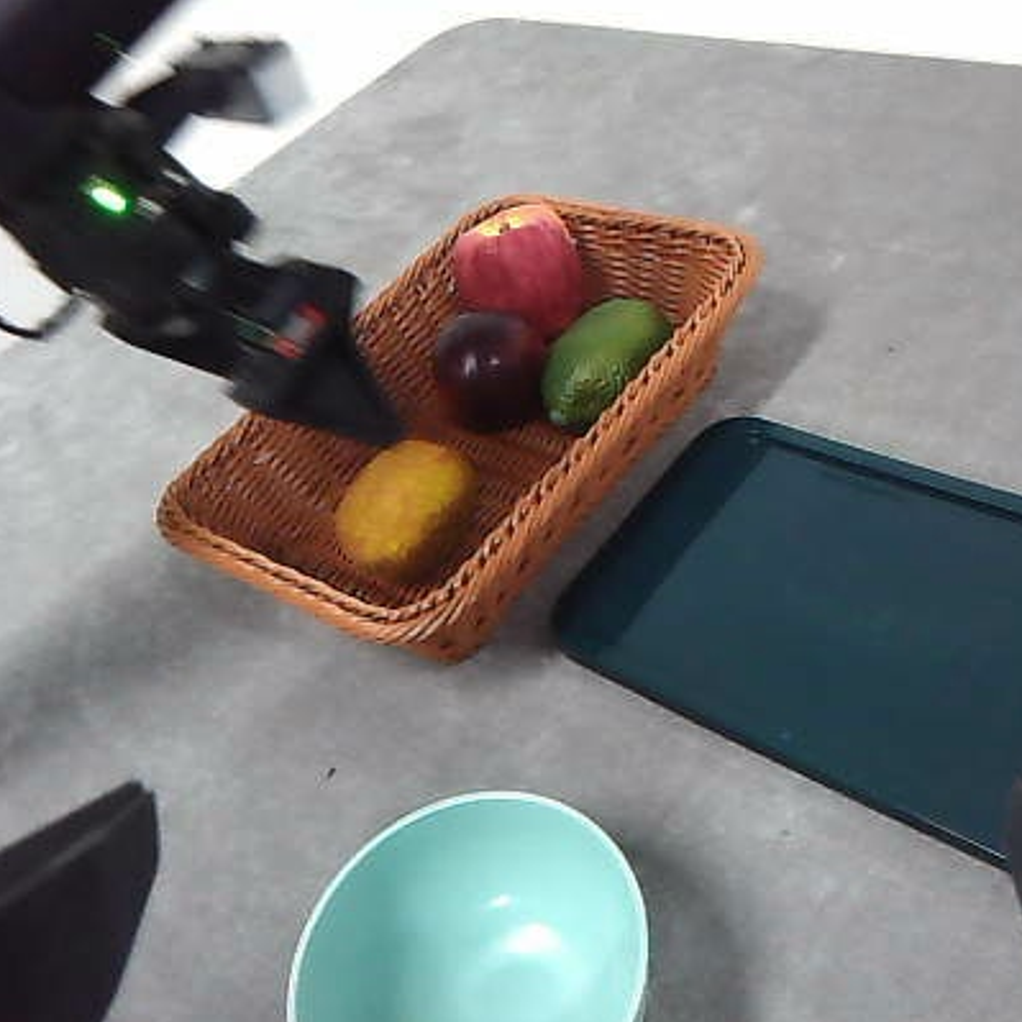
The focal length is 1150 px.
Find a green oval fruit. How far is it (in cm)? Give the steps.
Location: (608, 344)
Endpoints: (549, 411), (644, 301)
Size in the image = √((644 − 549)² + (411 − 301)²) = 145 px
Actual size ≈ 7.4 cm
Distance = focal length × actual size ÷ size in the image = 1150 × 7.4 ÷ 145 = 58.7 cm
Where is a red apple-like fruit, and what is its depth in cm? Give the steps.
Location: (518, 262)
Endpoints: (468, 303), (575, 249)
Size in the image = √((575 − 468)² + (303 − 249)²) = 120 px
Actual size ≈ 6.5 cm
Distance = focal length × actual size ÷ size in the image = 1150 × 6.5 ÷ 120 = 62.3 cm
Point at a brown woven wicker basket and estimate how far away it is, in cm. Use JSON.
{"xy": [249, 505], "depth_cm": 58.9}
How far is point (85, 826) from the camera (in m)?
0.11
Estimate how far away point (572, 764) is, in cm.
47.8
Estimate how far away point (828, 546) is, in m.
0.52
